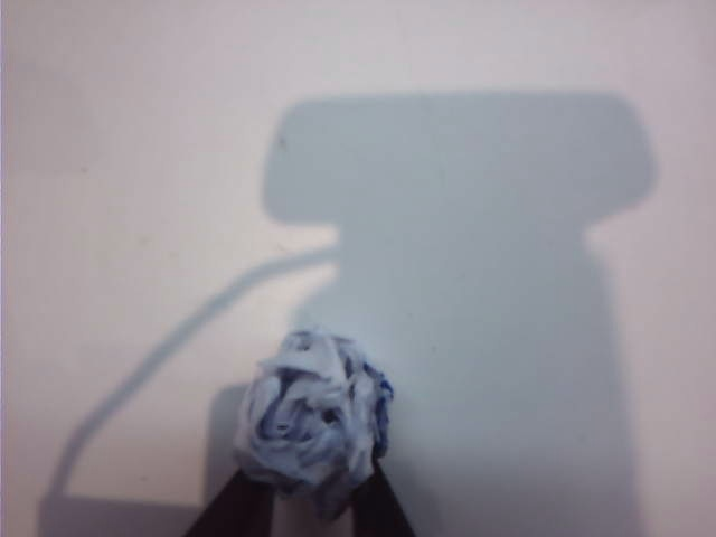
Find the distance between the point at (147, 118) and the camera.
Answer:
12.1 centimetres.
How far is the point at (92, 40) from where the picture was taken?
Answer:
12.2 centimetres.
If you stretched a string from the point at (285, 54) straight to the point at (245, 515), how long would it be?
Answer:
9.5 centimetres.
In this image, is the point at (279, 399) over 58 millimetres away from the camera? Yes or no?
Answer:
Yes.
